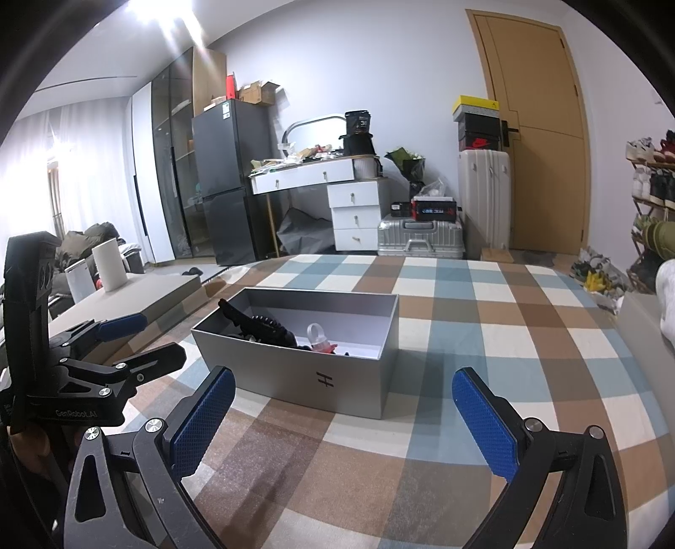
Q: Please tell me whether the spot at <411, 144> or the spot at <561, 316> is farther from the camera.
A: Between the spot at <561, 316> and the spot at <411, 144>, the one that lies farther from the camera is the spot at <411, 144>.
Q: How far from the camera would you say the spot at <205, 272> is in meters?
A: The spot at <205, 272> lies at roughly 2.11 m from the camera.
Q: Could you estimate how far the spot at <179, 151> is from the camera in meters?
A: Along the camera's viewing axis, the spot at <179, 151> is 1.91 m out.
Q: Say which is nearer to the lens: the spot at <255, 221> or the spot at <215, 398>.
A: Of the spot at <255, 221> and the spot at <215, 398>, the camera is closer to the spot at <215, 398>.
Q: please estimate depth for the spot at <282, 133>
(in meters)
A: Along the camera's viewing axis, the spot at <282, 133> is 1.97 m out.
